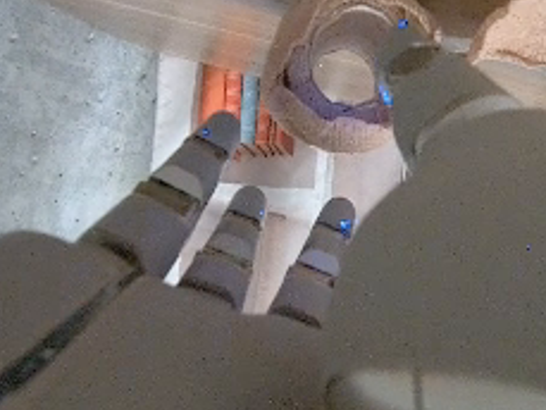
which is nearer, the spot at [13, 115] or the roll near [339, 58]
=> roll near [339, 58]
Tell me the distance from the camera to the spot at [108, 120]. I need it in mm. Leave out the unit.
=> 582
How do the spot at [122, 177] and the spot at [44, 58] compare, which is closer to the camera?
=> spot at [44, 58]
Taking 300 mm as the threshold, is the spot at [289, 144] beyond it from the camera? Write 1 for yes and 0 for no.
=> 1
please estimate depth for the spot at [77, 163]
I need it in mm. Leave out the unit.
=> 560
